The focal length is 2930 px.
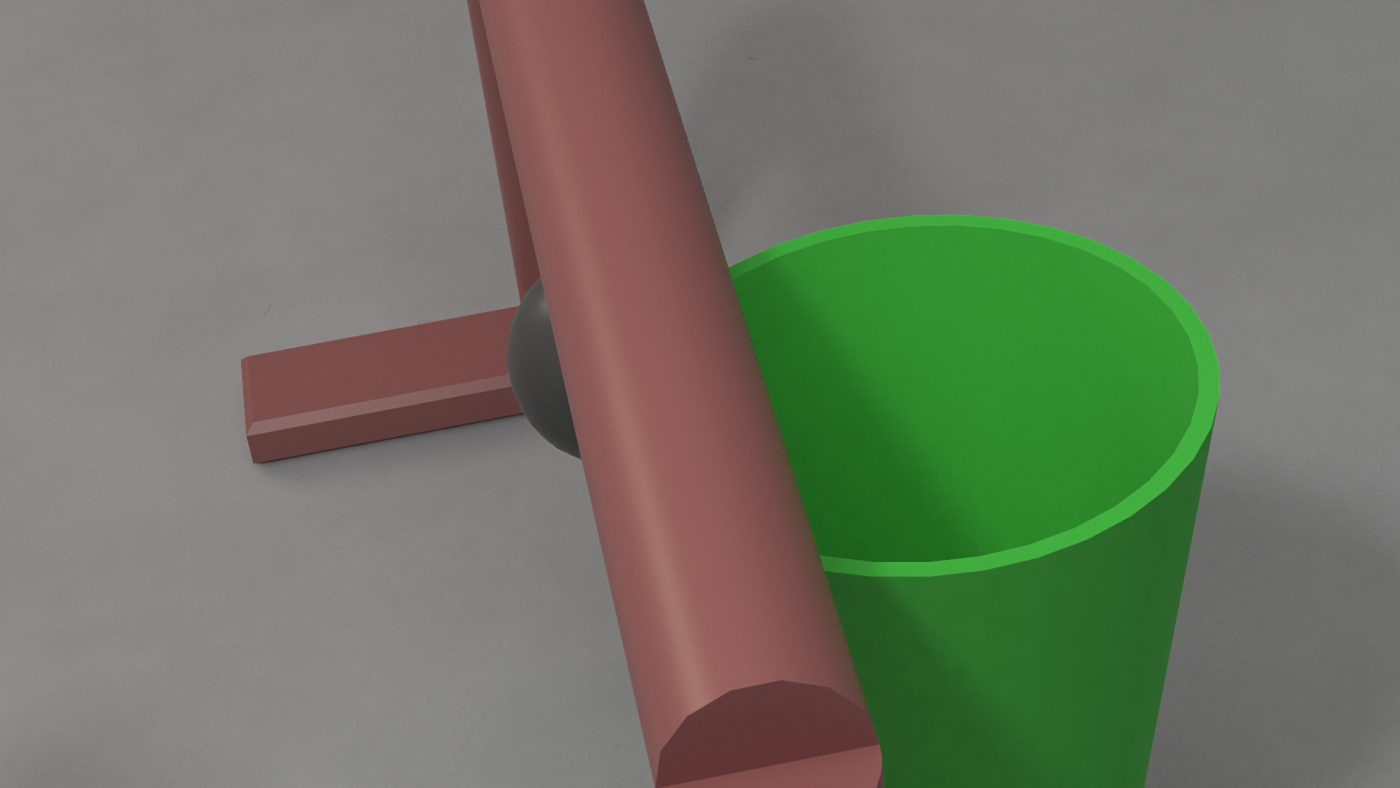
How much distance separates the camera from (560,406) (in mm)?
514

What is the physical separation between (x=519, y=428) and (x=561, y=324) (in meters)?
0.259

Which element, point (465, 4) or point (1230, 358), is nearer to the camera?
point (1230, 358)

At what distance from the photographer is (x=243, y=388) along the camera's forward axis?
0.676m

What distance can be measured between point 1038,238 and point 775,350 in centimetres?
4.5

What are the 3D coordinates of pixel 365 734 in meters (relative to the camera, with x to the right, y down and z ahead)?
(-0.068, 0.069, 0.595)

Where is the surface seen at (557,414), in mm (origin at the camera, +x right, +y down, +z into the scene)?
(-25, 4, 516)

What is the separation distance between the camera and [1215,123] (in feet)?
2.425

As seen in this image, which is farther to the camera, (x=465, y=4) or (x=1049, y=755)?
(x=465, y=4)

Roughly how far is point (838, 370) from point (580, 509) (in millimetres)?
179

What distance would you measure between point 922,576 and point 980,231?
0.083 metres

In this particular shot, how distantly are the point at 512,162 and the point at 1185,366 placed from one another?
0.236 meters

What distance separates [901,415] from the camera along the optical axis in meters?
0.480

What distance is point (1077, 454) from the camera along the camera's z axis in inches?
18.57

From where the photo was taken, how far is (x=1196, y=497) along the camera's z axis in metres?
0.424

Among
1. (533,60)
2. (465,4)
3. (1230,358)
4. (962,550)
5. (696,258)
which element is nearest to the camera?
(696,258)

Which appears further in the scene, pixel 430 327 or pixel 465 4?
pixel 465 4

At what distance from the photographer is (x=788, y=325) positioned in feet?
1.531

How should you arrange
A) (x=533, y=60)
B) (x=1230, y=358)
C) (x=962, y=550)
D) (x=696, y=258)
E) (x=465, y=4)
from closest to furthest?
1. (x=696, y=258)
2. (x=533, y=60)
3. (x=962, y=550)
4. (x=1230, y=358)
5. (x=465, y=4)

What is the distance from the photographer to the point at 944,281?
46.8 centimetres

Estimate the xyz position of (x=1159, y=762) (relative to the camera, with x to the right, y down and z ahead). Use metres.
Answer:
(0.089, 0.071, 0.565)

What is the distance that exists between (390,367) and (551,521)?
6.0 centimetres

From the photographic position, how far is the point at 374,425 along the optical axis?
0.666m
